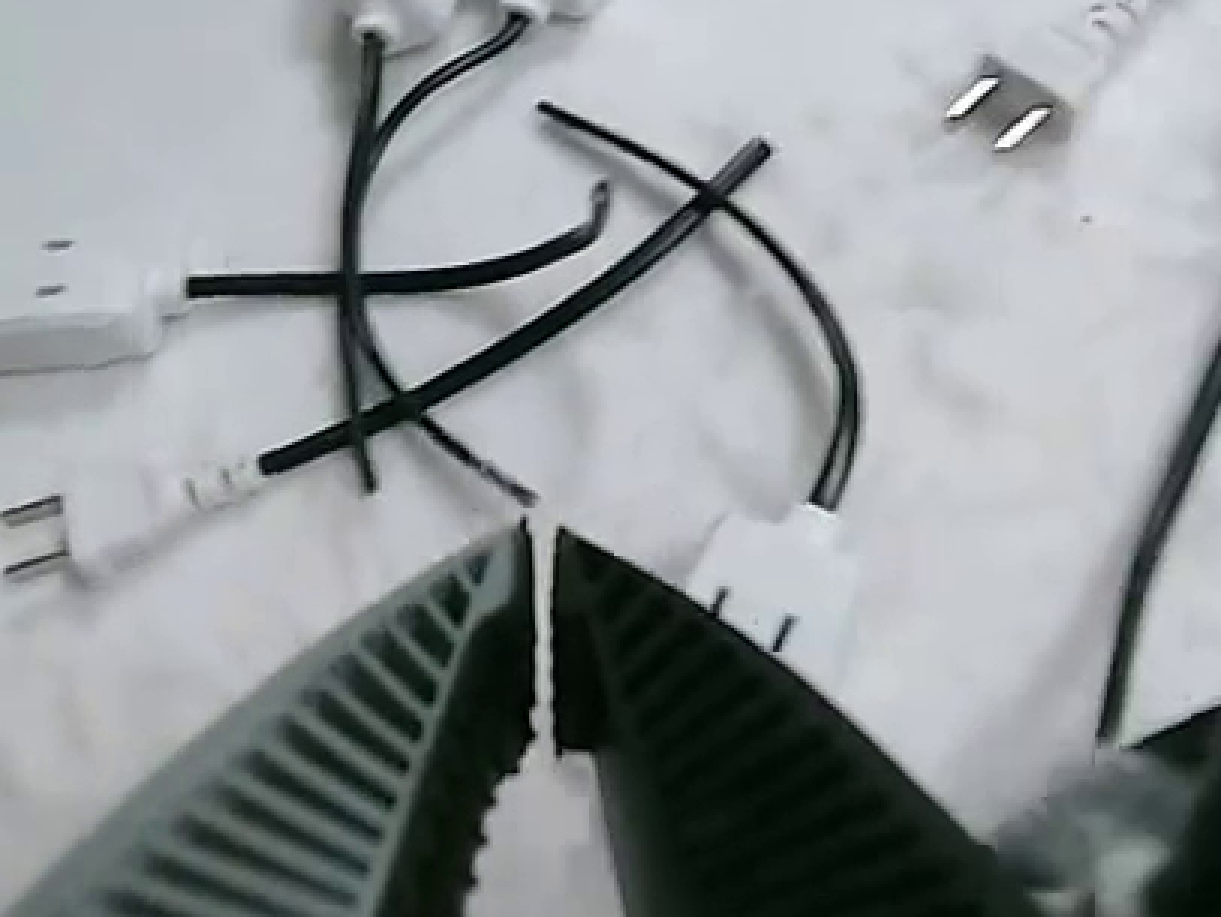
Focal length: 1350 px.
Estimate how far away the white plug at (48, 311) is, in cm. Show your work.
Physical span: about 2.8 cm
Endpoints: (44, 239), (52, 368)
Span in pixels = sqrt((52 - 44)^2 + (368 - 239)^2) = 129 px
Depth = focal length * physical span / span in pixels = 1350 * 2.8 / 129 = 29.3 cm
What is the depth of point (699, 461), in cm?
26.2
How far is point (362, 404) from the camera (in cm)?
28.3
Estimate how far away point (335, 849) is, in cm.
8.7
